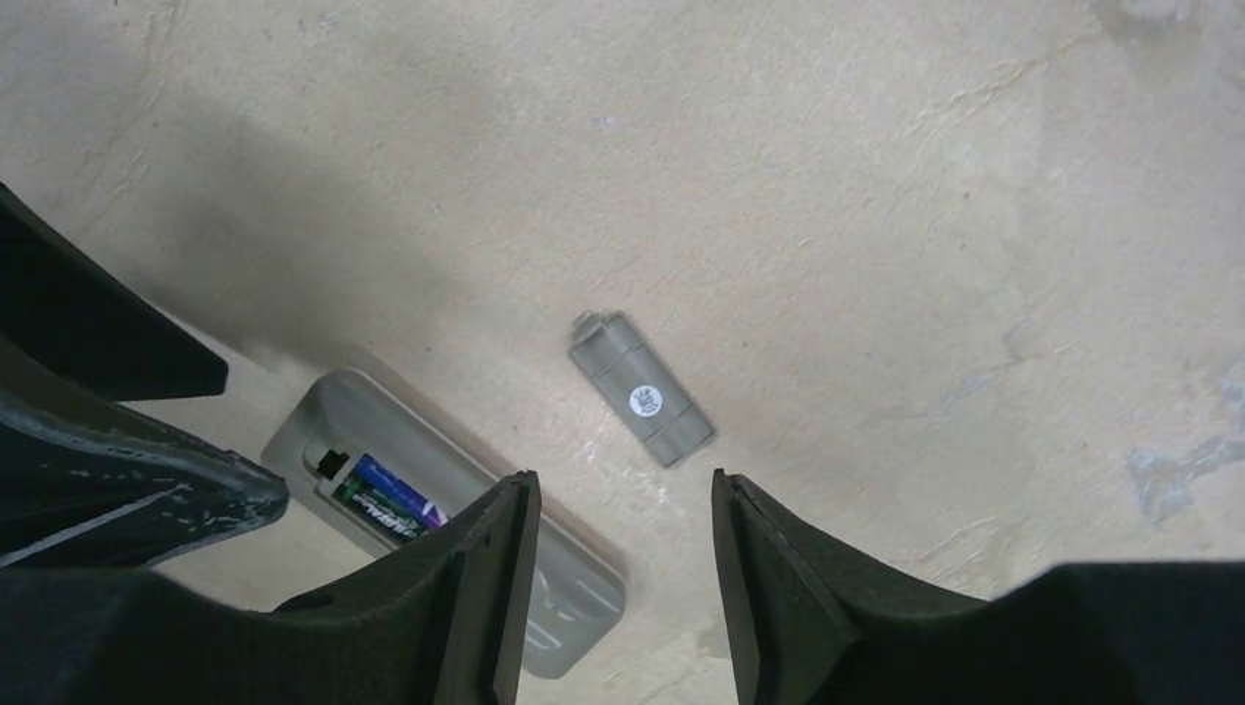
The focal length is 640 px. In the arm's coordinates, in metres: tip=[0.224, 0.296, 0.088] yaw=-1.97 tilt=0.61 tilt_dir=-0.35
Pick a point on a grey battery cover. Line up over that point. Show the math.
Grey battery cover: pixel (611, 353)
Spot straight below the gripper: (635, 394)
Error right in the picture ~ -0.008 m
Error up in the picture ~ 0.015 m
Picture right, in the arm's axes = (cos(yaw), sin(yaw)) = (cos(-1.97), sin(-1.97)) = (-0.389, -0.921)
Picture up, in the arm's axes = (-sin(yaw), cos(yaw)) = (0.921, -0.389)
Move = error right * picture right + error up * picture up = -0.008 * (-0.389, -0.921) + 0.015 * (0.921, -0.389) = (0.017, 0.002) m
Goal = tip + move = (0.224, 0.296) + (0.017, 0.002) = (0.241, 0.298) m
Distance to move = sqrt(0.017**2 + 0.002**2) = 0.017 m
Lined up to begin with (within 0.02 m)? 0.017 < 0.02, so yes
